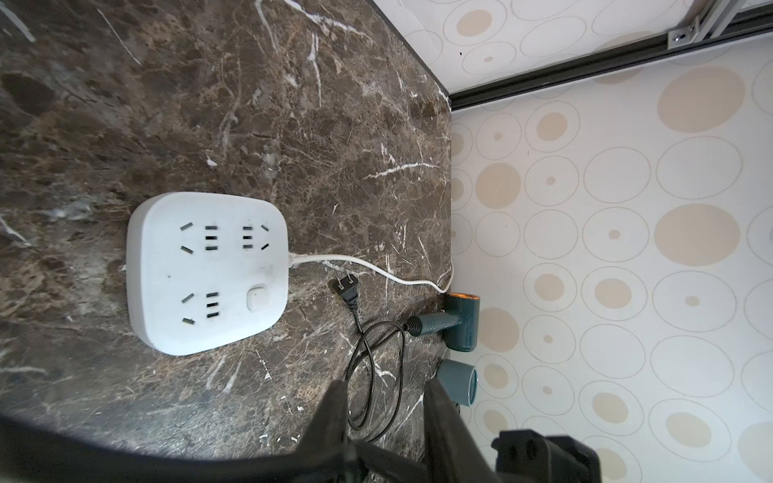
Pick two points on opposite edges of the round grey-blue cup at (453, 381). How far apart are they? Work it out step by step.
Actual size ≈ 8.3 cm
Endpoints: (437, 377), (476, 387)
Size in pixels = √((476 − 437)² + (387 − 377)²) = 40 px
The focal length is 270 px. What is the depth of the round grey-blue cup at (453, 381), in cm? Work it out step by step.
Depth = focal length × actual size ÷ size in pixels = 270 × 8.3 ÷ 40 = 56.0 cm
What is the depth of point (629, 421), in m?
0.542
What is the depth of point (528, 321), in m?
0.634
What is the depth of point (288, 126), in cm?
26.3
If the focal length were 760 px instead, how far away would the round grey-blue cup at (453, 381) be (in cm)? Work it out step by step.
Depth = focal length × actual size ÷ size in pixels = 760 × 8.3 ÷ 40 = 157.7 cm
